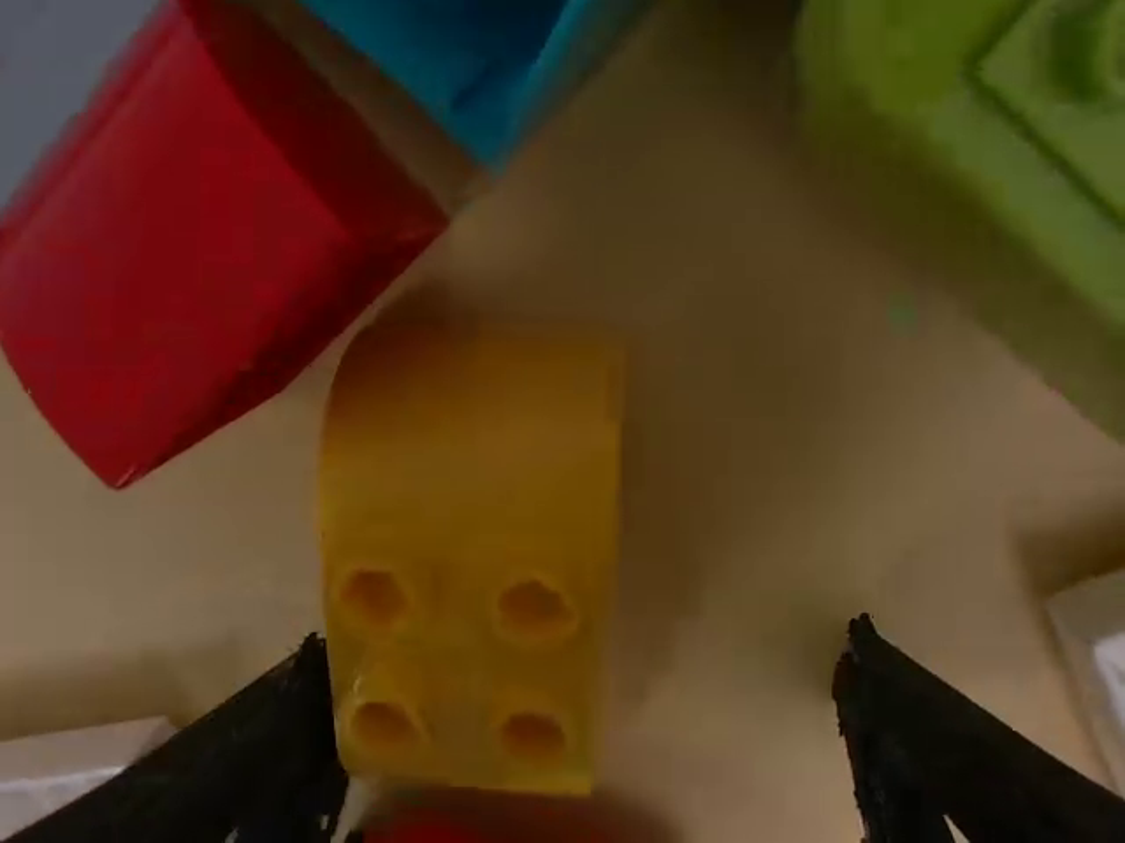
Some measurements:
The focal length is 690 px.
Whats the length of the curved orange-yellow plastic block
2.2 in
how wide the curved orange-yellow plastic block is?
1.2 in
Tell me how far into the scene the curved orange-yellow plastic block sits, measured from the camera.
2.8 in
